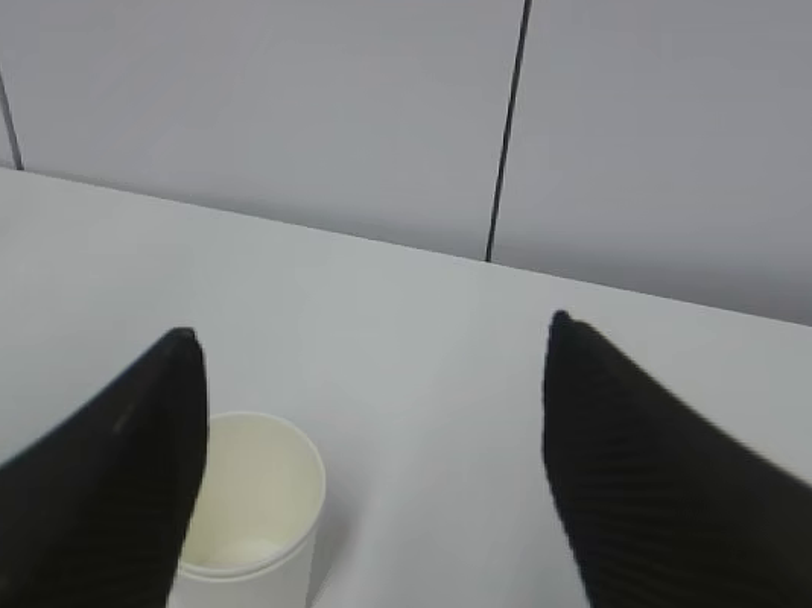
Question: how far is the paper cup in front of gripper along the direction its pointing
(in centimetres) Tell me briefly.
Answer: Still 18.1 centimeters.

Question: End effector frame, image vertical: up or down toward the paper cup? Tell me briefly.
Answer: Needs to go down.

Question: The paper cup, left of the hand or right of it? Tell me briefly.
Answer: For the paper cup, it's left.

